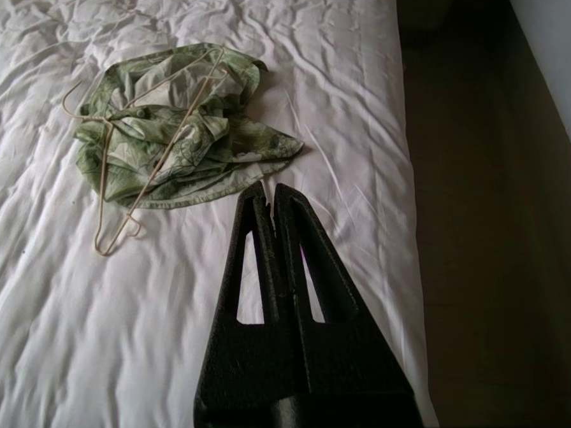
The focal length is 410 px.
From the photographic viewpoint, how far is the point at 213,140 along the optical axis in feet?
2.011

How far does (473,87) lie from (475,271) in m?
0.933

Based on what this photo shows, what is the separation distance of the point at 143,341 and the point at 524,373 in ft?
3.629

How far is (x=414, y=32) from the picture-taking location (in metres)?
1.837

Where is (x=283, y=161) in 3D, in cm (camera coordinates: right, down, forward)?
(-0.5, -8.6, 67.2)

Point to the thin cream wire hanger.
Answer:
(156, 170)

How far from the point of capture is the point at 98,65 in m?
0.767

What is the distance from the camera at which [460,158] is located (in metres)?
1.649

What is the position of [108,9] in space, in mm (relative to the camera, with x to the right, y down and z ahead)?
(-394, -457, 866)

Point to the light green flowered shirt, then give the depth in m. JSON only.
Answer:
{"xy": [174, 134], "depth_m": 0.626}

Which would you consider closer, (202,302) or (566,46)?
(202,302)

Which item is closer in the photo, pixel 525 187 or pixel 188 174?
pixel 188 174

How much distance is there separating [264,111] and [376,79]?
246mm

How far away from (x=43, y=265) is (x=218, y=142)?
0.310 m

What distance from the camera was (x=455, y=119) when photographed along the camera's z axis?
1769 mm

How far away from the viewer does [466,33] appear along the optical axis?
2043 millimetres

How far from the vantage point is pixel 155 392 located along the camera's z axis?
1.534 feet

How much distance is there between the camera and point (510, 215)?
59.33 inches

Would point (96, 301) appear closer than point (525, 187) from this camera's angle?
Yes
